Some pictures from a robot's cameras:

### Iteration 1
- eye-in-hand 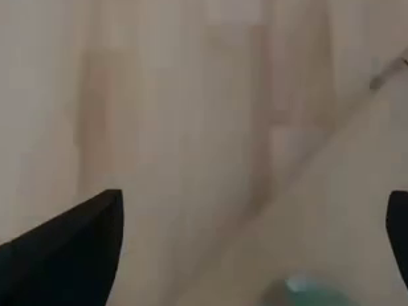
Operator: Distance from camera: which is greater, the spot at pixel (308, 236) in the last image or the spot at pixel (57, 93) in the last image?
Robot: The more distant is the spot at pixel (57, 93) in the last image.

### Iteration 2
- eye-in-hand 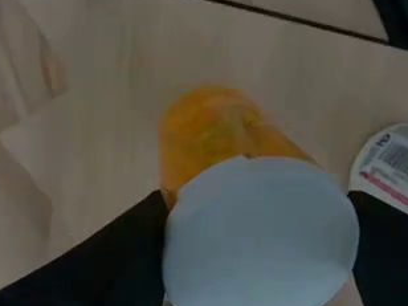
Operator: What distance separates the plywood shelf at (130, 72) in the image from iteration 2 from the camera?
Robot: 0.164 m or so.
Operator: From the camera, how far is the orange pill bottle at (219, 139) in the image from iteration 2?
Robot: Estimated at 0.108 m.
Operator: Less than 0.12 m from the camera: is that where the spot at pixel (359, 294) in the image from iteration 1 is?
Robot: No.
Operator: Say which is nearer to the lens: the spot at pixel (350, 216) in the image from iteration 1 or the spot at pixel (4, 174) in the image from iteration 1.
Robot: Should be the spot at pixel (350, 216) in the image from iteration 1.
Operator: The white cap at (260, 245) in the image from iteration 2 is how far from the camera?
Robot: The camera is 0.090 m from the white cap at (260, 245) in the image from iteration 2.
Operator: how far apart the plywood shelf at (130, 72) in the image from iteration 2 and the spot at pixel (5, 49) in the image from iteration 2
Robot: I'd say 0.070 m.
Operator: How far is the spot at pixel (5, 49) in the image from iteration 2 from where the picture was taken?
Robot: Approximately 0.195 m.
